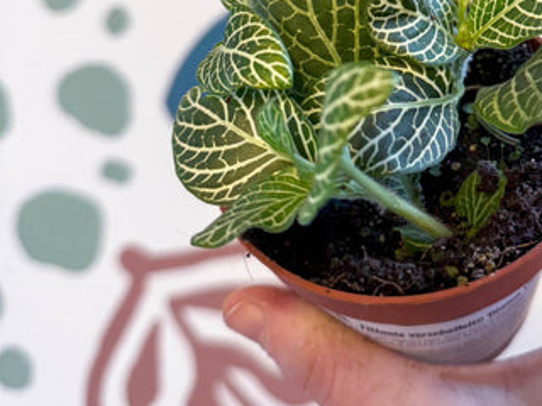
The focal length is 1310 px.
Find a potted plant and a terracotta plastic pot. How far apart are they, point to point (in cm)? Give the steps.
Potted plant: pixel (412, 104), depth ≈ 23.6 cm
Terracotta plastic pot: pixel (442, 312), depth ≈ 24.9 cm
Gap across the image ≈ 4.1 cm
Depth gap = 24.9 - 23.6 = 1.3 cm
Distance = √(gap across the image² + depth gap²) = √(4.1² + 1.3²) = 4.3 cm
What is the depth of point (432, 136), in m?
0.235
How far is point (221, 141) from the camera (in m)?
0.246
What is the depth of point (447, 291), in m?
0.242
